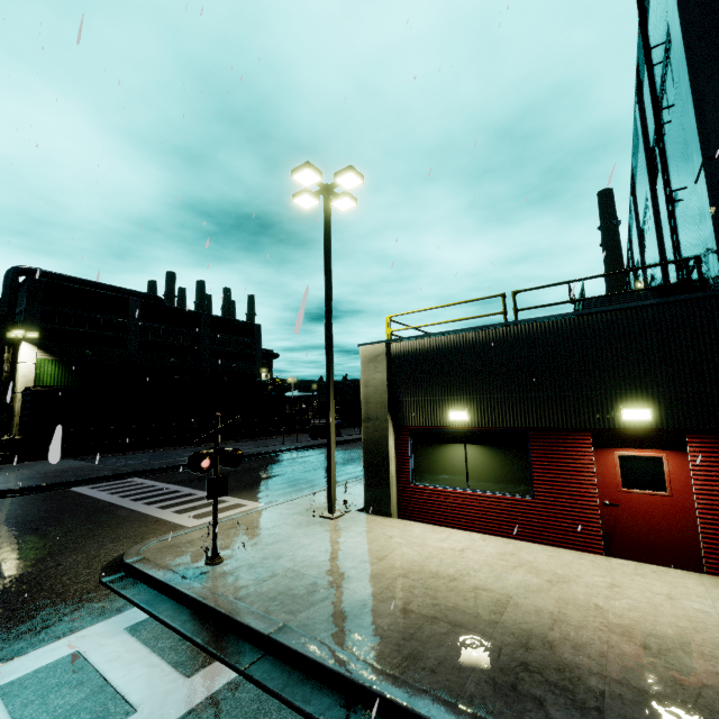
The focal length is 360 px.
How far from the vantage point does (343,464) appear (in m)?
20.9

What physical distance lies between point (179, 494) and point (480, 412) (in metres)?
12.3

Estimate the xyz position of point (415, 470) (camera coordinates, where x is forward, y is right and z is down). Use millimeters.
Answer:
(9906, 1532, 3049)

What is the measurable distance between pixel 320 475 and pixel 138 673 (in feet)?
43.2

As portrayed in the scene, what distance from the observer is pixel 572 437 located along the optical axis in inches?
304

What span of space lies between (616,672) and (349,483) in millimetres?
10935

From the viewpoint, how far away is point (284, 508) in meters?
11.1

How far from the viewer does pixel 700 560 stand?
649cm

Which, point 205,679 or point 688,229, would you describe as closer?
point 205,679

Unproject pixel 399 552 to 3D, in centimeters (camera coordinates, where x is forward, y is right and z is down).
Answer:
(754, 84, 404)

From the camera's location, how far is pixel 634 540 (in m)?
7.05

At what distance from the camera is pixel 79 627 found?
18.5ft

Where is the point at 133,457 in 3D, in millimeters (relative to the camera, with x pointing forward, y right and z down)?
(26172, -16480, 7156)

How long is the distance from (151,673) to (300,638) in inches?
75.6

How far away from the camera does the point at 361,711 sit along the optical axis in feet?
12.7

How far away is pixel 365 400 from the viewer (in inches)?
420

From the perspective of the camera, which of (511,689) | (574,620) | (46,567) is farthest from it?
(46,567)

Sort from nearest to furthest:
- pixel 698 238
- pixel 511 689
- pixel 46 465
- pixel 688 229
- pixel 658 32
1. pixel 511 689
2. pixel 698 238
3. pixel 688 229
4. pixel 658 32
5. pixel 46 465

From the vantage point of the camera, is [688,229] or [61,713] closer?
[61,713]

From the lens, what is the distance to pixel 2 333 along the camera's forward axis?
22203mm

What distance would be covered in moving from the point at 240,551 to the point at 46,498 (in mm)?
12035

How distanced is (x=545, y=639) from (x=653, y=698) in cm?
114
